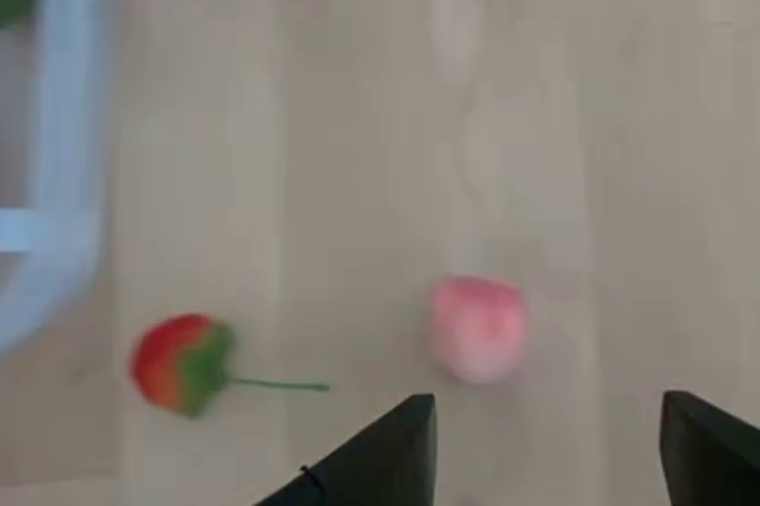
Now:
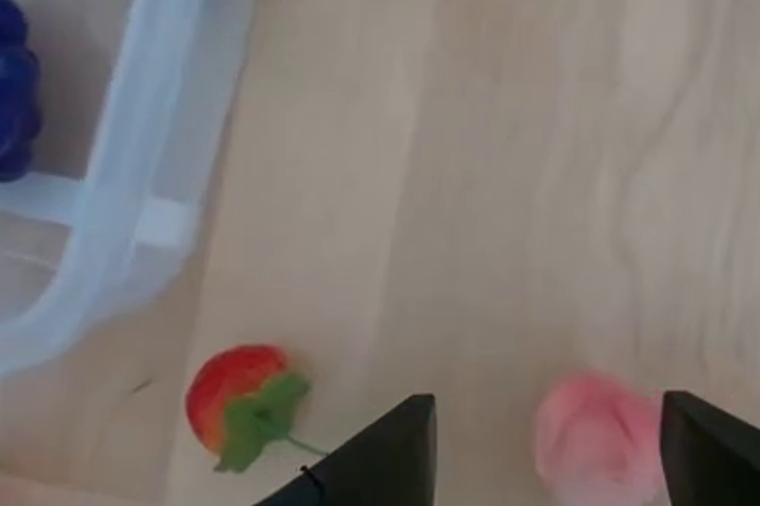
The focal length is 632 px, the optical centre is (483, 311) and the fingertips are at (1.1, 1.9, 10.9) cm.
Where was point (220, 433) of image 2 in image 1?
[168, 387]
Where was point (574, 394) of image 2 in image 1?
[453, 295]
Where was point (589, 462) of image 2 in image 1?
[473, 339]
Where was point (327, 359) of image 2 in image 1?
[243, 315]
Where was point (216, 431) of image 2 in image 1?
[164, 386]
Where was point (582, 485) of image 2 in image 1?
[469, 357]
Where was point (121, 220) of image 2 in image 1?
[69, 232]
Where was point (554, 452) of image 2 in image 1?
[445, 340]
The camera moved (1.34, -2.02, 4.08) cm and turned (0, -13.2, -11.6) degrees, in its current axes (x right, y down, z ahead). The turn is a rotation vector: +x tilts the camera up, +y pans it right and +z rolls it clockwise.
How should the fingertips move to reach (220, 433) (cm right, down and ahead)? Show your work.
Match in image 1: (168, 387)
Lens distortion: small
With the camera's turn undone = (168, 387) rotated by (0, 13.2, 11.6) degrees = (325, 335)
Shift in x = 325 − 220 = 105 px
Pixels from centre = 325 − 483 = -158 px
Depth = (focal length × move right − pixels from centre × move ahead) ÷ shift = (632 × 1.34 − (-158) × 4.08) ÷ 105 = (846.88 − (-644.64)) ÷ 105 = 1491.52 ÷ 105 = 14.2 cm
Right of the camera = (x − centre x) × depth ÷ focal length = (220 − 483) × 14.2 ÷ 632 = -5.9 cm
Down from the camera = (y − centre y) × depth ÷ focal length = (433 − 311) × 14.2 ÷ 632 = 2.7 cm
Offset = (right, down, depth) − fingertips = (-5.9, 2.7, 14.2) − (1.1, 1.9, 10.9) = (-7.0, 0.8, 3.3) cm
Between the fingers? no
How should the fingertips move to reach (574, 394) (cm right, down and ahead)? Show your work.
Match in image 1: (453, 295)
Lens distortion: small
With the camera's turn undone = (453, 295) rotated by (0, 13.2, 11.6) degrees = (603, 304)
Shift in y = 304 − 394 = -90 px
Pixels from centre = 304 − 311 = -7 px
Depth = (focal length × move down − pixels from centre × move ahead) ÷ shift = (632 × (-2.02) − (-7) × 4.08) ÷ (-90) = (-1276.64 − (-28.56)) ÷ (-90) = -1248.08 ÷ (-90) = 13.9 cm
Right of the camera = (x − centre x) × depth ÷ focal length = (574 − 483) × 13.9 ÷ 632 = 2.0 cm
Down from the camera = (y − centre y) × depth ÷ focal length = (394 − 311) × 13.9 ÷ 632 = 1.8 cm
Offset = (right, down, depth) − fingertips = (2.0, 1.8, 13.9) − (1.1, 1.9, 10.9) = (0.9, -0.1, 3.0) cm
Between the fingers? no
